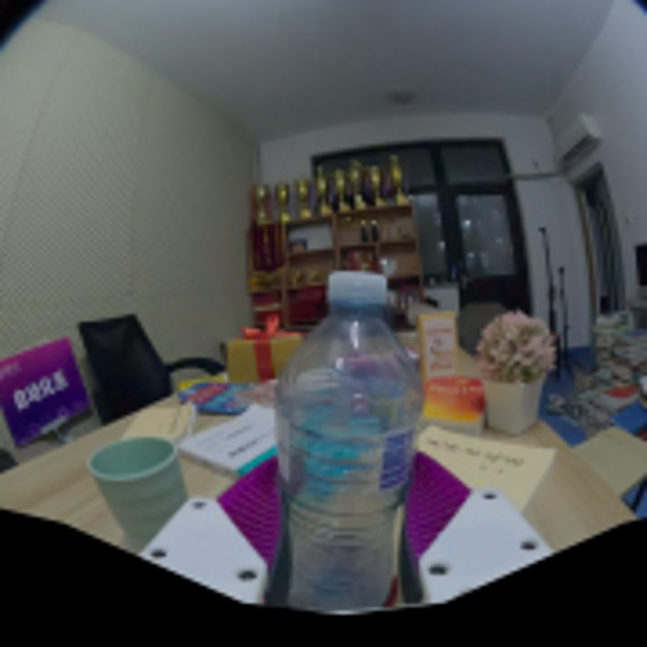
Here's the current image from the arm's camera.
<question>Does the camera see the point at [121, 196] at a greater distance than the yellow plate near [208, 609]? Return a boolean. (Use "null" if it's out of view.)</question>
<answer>null</answer>
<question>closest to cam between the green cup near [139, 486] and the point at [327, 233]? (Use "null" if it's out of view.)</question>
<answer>the green cup near [139, 486]</answer>
